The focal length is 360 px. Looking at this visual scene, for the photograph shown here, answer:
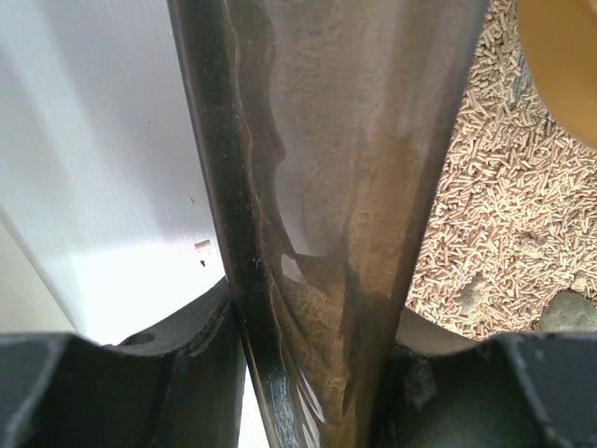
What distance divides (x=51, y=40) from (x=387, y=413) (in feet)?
0.47

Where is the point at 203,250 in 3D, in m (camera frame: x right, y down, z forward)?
(-0.043, 0.011, 0.158)

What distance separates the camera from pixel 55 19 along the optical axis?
11.3 cm

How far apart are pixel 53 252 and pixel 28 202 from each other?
2.2cm

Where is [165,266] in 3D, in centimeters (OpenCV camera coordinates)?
(-5.9, 1.8, 15.7)

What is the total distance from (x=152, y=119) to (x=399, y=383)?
0.12 m

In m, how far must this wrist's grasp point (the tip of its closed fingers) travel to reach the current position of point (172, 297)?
0.06

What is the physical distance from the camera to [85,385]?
0.122ft

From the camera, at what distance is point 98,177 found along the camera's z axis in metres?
0.14

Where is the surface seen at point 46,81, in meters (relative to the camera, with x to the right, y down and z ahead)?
(-0.085, -0.048, 0.119)

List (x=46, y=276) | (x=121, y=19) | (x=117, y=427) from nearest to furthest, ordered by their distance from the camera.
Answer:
1. (x=117, y=427)
2. (x=121, y=19)
3. (x=46, y=276)

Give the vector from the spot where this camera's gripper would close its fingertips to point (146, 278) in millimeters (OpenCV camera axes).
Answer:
(-65, 5, 8)

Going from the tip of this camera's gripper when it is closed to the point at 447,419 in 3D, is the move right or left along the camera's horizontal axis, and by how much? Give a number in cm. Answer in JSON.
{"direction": "right", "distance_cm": 2.1}

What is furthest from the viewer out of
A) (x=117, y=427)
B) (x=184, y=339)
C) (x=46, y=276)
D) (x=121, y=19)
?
(x=46, y=276)

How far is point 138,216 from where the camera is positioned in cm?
14.5

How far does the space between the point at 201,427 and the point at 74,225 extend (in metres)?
0.11

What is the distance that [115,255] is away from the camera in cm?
15.0

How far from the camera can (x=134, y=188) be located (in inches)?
5.53

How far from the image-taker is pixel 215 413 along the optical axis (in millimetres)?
76

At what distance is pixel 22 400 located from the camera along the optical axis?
0.03m

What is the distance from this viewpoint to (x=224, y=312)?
0.303ft

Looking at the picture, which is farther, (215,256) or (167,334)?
(215,256)

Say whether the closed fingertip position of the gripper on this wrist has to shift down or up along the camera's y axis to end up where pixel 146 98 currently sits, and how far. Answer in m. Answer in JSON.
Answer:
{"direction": "up", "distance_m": 0.064}

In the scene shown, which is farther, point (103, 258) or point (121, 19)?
point (103, 258)

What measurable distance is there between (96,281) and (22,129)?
6.4cm
